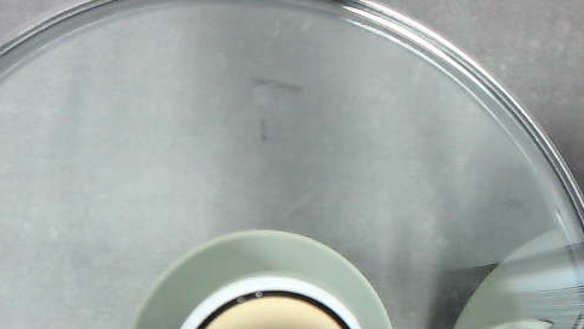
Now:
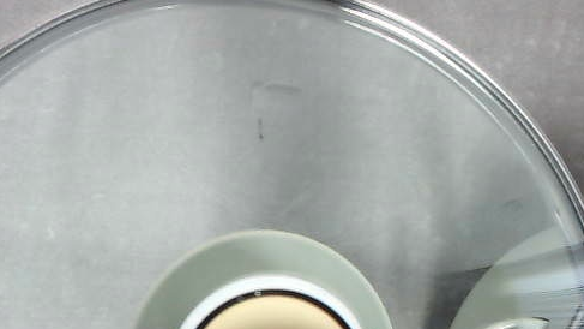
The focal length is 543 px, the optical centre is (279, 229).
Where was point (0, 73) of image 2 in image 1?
[5, 71]
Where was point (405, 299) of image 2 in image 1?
[408, 300]
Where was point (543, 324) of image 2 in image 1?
[547, 326]
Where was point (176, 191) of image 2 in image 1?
[179, 191]
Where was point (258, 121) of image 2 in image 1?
[261, 122]
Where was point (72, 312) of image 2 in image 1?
[74, 312]
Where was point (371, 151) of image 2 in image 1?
[374, 152]
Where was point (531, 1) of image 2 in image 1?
[535, 3]
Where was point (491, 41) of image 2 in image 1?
[494, 42]
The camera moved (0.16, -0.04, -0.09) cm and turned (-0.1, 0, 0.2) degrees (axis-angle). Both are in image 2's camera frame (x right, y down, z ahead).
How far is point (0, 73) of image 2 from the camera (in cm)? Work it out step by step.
Same point in image 1: (5, 71)
Lens distortion: small
Corrected for the turn = (5, 71) rotated by (0.1, 0, -0.2) degrees = (4, 71)
Shift in x = 4 - 0 = 4 px, too small to triangulate
Depth by eye: about 16.1 cm
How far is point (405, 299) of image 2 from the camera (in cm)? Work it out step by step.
Same point in image 1: (408, 300)
Lens distortion: small
Corrected for the turn = (408, 300) rotated by (0.1, 0, -0.2) degrees = (408, 299)
Shift in x = 408 - 405 = 3 px, too small to triangulate
Depth by eye: about 37.8 cm
